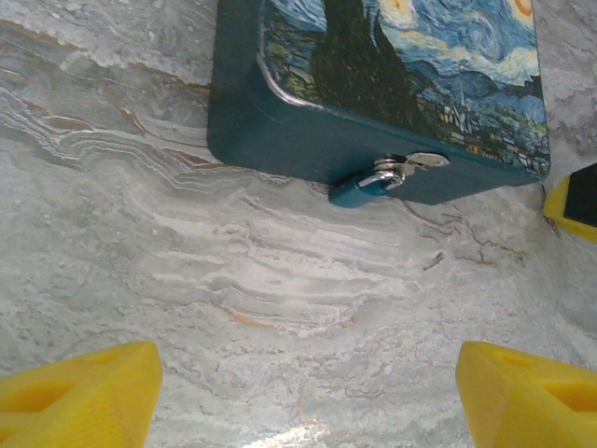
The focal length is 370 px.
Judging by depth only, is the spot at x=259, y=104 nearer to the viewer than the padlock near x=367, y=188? Yes.
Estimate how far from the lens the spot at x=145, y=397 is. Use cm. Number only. 8.7
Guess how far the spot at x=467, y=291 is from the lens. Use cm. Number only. 26.0
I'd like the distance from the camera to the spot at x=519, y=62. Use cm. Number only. 20.0
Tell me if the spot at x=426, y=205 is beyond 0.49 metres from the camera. No.
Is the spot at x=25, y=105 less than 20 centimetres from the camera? Yes.
